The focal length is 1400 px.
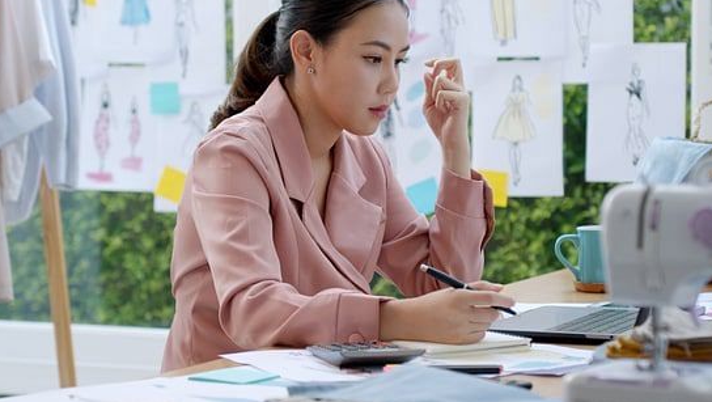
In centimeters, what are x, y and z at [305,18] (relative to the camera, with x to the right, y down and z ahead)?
(-9, -32, 245)

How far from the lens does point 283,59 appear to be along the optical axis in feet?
8.15

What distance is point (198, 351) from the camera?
86.5 inches

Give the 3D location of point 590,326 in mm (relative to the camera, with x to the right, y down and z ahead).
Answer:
(324, 173, 1946)

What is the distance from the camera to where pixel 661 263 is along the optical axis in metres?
1.17

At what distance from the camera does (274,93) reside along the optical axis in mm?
2384

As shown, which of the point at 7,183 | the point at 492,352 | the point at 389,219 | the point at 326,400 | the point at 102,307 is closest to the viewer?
the point at 326,400

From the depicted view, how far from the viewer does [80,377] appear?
3.83 m

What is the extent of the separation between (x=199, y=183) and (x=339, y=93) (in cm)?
33

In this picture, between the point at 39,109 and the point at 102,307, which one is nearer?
the point at 39,109

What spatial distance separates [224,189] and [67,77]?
1275mm

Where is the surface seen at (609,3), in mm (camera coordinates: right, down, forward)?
(617, -482, 3434)

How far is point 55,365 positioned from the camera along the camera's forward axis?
12.7ft

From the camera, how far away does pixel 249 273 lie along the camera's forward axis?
2.02m

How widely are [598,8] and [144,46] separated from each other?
1.21 meters

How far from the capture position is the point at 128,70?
3796 millimetres

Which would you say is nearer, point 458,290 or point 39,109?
point 458,290

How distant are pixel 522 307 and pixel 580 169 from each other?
4.34 feet

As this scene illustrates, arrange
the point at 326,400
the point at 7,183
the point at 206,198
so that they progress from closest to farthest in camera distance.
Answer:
the point at 326,400
the point at 206,198
the point at 7,183

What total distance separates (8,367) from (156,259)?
1.74 ft

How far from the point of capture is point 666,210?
116 cm

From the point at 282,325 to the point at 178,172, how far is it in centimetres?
193
